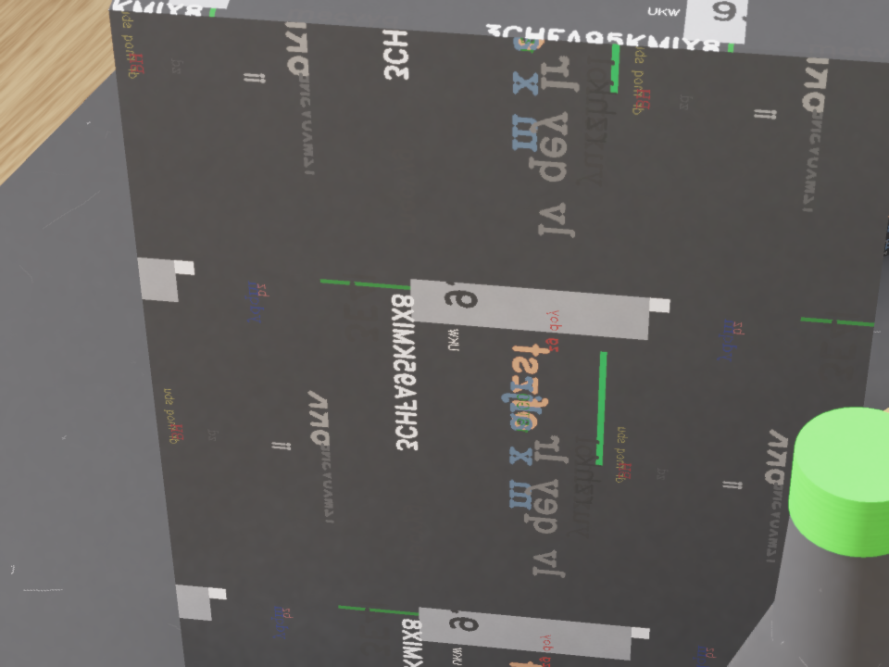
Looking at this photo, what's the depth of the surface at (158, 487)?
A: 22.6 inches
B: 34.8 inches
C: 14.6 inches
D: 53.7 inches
B
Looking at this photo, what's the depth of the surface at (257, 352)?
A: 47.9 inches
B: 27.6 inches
B
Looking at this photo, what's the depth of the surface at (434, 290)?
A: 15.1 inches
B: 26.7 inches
B
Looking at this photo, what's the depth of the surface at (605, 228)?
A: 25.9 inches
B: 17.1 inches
A
